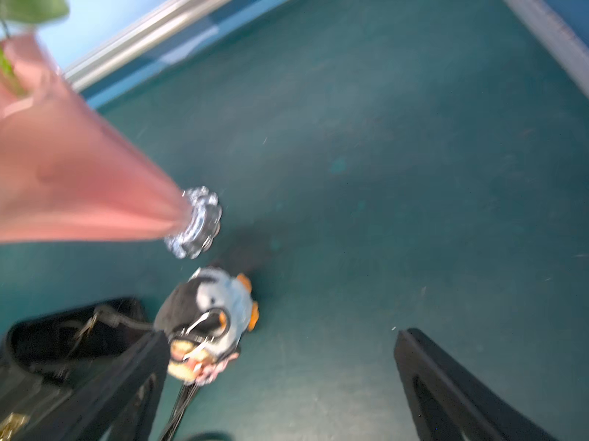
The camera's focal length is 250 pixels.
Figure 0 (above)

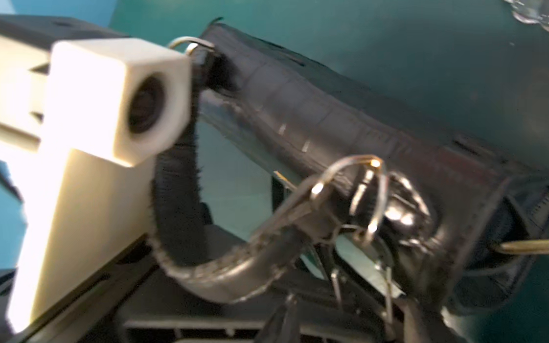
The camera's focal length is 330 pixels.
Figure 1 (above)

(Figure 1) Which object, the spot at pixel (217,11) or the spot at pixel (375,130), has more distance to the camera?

The spot at pixel (217,11) is further away.

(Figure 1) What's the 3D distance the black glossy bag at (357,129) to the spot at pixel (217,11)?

They're about 35.6 centimetres apart.

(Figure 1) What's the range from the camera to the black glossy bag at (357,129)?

It's about 12.6 centimetres away.

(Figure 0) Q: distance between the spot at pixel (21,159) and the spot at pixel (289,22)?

The distance is about 40.5 centimetres.

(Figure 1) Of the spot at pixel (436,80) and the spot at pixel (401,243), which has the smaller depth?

Closer: the spot at pixel (401,243)

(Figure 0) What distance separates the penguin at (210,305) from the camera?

It's 20.8 centimetres away.

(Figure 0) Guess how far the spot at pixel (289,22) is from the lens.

Close to 39.6 centimetres.

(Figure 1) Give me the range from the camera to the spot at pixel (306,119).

Estimated at 14.1 centimetres.

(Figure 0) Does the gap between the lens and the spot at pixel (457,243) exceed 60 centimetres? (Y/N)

N.

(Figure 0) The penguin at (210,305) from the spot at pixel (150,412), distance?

Looks like 12.8 centimetres.

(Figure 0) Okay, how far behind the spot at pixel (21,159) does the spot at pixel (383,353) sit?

Around 11.1 centimetres deeper.

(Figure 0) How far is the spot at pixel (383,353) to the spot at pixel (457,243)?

Roughly 12.0 centimetres.

